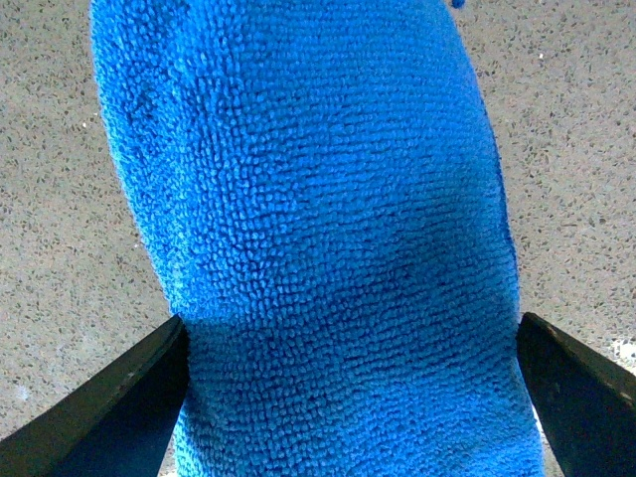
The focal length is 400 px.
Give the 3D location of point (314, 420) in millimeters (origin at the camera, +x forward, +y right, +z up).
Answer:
(81, -1, -36)

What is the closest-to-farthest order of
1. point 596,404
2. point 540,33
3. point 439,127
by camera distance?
point 596,404, point 439,127, point 540,33

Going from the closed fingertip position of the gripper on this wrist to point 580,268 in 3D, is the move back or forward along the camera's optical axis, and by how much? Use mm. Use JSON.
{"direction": "forward", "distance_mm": 127}

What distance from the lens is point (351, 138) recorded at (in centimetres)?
8.5

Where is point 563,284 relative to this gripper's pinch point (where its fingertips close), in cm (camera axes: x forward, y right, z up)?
(12.8, 13.5, -0.2)

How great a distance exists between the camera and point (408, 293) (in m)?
0.090

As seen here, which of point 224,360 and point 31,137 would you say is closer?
point 224,360

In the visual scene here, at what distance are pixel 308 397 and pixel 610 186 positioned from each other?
0.230 metres

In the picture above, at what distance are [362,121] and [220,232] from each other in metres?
0.039

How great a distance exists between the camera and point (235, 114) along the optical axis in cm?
7.9

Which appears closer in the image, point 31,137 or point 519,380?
point 519,380

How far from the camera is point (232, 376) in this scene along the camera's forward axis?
0.275 feet

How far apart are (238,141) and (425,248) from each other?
48 millimetres

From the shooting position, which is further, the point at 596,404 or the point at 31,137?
the point at 31,137

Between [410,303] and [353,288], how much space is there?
1.4 cm

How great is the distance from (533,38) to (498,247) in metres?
0.189

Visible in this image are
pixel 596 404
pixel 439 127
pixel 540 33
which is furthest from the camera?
pixel 540 33

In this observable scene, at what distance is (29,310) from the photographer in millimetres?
239

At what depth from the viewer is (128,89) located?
8.4 cm

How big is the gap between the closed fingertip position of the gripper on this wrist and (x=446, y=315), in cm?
2.4

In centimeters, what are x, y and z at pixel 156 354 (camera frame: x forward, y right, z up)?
(7.8, -3.2, -2.2)

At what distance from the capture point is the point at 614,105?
0.223m

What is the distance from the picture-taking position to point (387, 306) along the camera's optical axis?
3.46 inches

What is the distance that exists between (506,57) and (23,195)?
29.6 cm

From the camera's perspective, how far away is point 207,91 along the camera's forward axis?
0.078 meters

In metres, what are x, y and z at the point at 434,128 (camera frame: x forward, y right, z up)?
(0.095, 0.028, 0.028)

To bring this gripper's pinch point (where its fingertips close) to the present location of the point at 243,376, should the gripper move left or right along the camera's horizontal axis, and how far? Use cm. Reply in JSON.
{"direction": "left", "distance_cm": 2.5}
